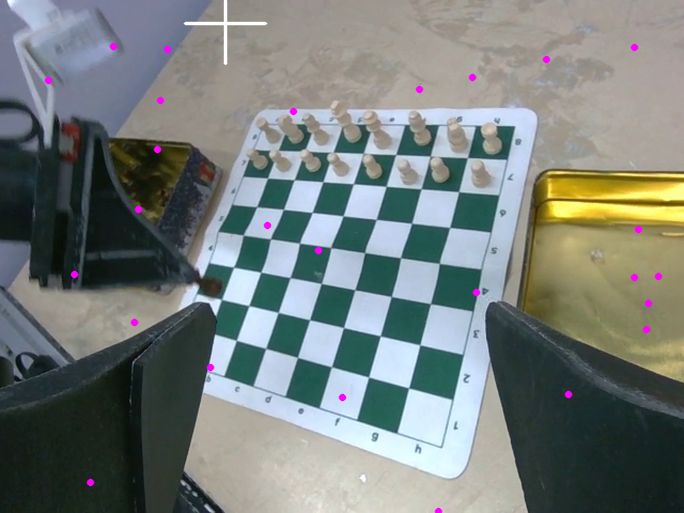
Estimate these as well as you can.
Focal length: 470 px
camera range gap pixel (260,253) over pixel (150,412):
39.6 cm.
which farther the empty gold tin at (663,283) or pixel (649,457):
The empty gold tin at (663,283).
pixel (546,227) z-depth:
38.3 cm.
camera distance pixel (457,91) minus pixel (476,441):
13.0 cm.
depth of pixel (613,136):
39.3 cm.
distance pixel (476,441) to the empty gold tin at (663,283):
18.2 cm.
